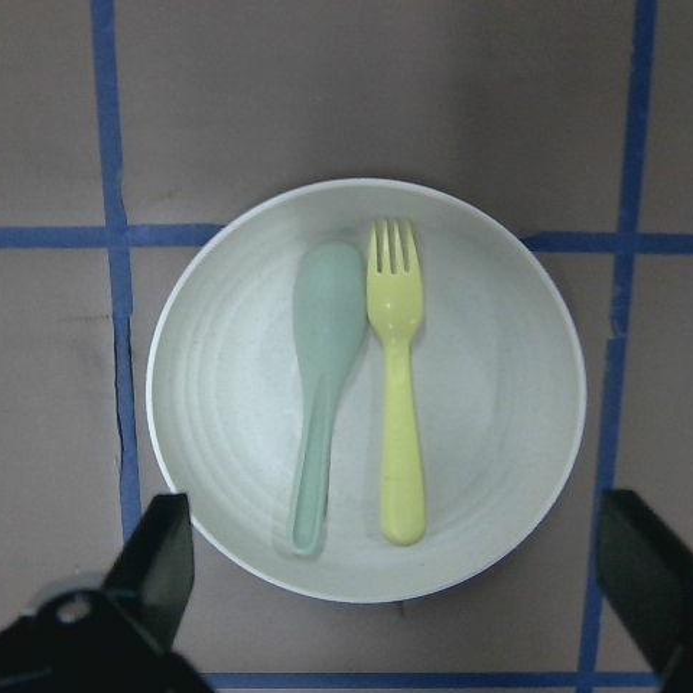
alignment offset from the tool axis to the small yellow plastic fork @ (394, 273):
right by 1 centimetre / up by 4 centimetres
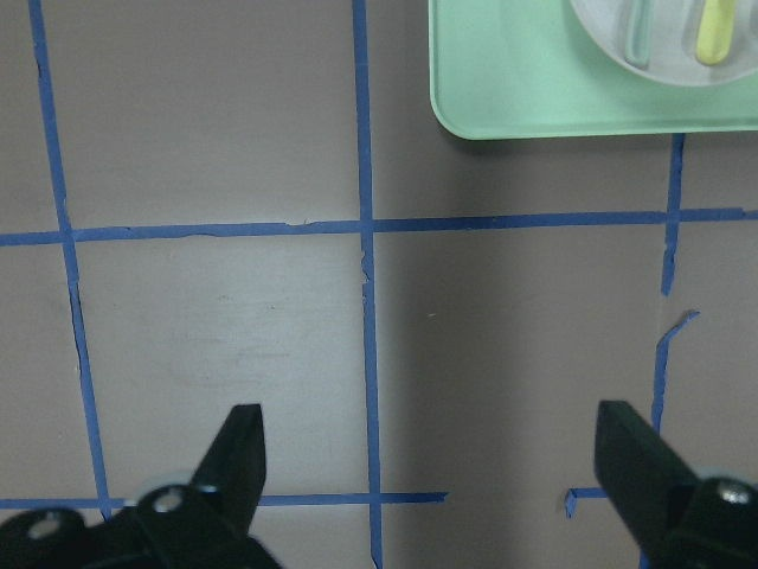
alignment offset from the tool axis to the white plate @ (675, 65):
right by 20 centimetres / up by 14 centimetres
